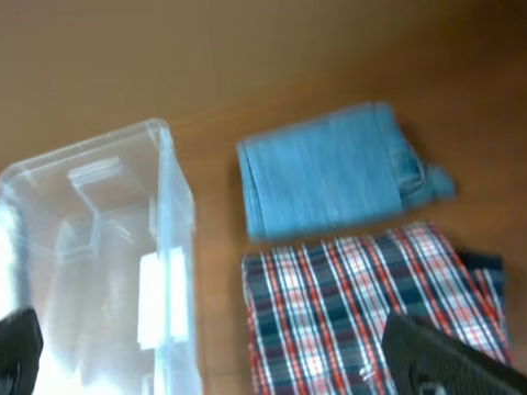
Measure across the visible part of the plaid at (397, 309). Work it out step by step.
Actual size ~ 24.4 cm
Opposite edges: (251, 335), (501, 291)
Size in the image = sqrt((501 - 251)**2 + (335 - 291)**2) = 254 px
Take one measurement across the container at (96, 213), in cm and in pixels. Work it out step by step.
Actual size ~ 25.1 cm
Opposite edges: (15, 263), (191, 256)
Size in the image = sqrt((191 - 15)**2 + (263 - 256)**2) = 176 px
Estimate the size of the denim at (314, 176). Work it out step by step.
Actual size ~ 22.7 cm
Opposite edges: (243, 196), (413, 150)
Size in the image = sqrt((413 - 243)**2 + (196 - 150)**2) = 176 px
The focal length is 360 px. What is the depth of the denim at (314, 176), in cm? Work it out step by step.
Distance = focal length * actual size / size in the image = 360 * 22.7 / 176 = 46.4 cm
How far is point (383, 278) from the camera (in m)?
0.37
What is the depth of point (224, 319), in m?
0.44
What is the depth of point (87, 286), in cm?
53.5
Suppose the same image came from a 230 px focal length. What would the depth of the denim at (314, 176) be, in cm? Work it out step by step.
Distance = focal length * actual size / size in the image = 230 * 22.7 / 176 = 29.7 cm
